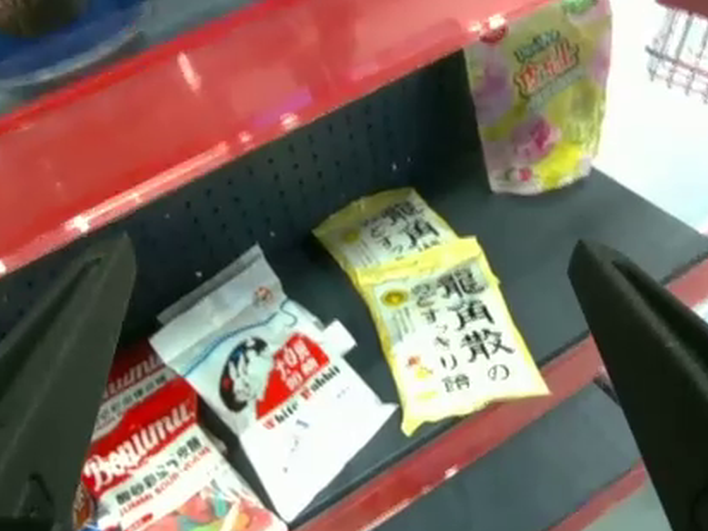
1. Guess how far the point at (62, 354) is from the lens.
0.089 m
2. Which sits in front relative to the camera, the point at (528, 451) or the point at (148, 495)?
the point at (148, 495)
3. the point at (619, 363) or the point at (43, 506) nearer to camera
the point at (43, 506)
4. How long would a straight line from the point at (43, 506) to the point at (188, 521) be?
0.434 m
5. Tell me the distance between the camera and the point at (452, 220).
0.673 m
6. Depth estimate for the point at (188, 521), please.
0.464 m
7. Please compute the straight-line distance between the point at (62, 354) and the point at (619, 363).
0.098 m
